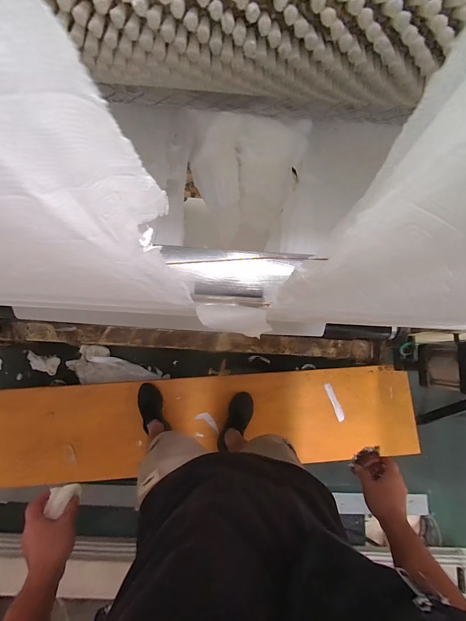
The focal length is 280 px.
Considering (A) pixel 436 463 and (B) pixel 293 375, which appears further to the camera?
(A) pixel 436 463

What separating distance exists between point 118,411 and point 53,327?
56.6 cm

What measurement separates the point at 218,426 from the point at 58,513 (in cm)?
86.8

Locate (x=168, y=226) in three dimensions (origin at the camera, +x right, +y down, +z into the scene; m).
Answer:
(-0.095, -0.124, 0.416)

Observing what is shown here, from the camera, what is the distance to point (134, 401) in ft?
4.704

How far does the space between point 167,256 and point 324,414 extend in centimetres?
128.9

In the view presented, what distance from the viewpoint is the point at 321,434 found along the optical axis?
135.1 cm

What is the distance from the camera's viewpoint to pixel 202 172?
463 millimetres

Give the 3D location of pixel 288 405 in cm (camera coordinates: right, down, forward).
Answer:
(26.9, 46.1, 137.5)

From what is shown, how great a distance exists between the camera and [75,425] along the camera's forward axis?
1358mm

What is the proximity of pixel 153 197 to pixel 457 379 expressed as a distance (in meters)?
1.239

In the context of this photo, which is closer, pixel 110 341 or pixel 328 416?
pixel 328 416

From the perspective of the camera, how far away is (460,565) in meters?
1.186

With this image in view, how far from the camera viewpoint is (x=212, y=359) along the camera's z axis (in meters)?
1.601

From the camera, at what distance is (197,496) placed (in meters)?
0.425

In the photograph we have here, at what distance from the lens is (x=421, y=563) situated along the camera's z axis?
0.470 m

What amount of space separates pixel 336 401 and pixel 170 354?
923 mm

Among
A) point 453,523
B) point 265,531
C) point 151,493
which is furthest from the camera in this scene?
point 453,523

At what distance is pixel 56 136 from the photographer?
0.256ft

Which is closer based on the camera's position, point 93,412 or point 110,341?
point 93,412

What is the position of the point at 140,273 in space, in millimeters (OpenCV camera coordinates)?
(-61, -25, 186)

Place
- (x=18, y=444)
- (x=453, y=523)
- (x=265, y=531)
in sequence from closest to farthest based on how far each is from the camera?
(x=265, y=531), (x=18, y=444), (x=453, y=523)

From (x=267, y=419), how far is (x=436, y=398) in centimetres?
92.2
